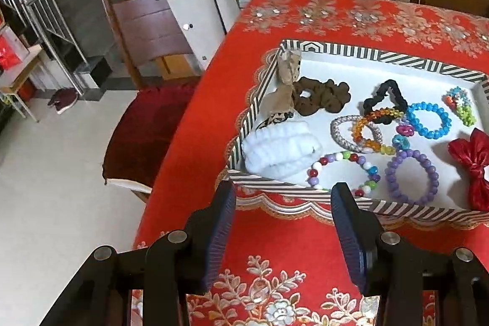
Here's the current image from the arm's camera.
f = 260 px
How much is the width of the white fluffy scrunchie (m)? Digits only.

0.077

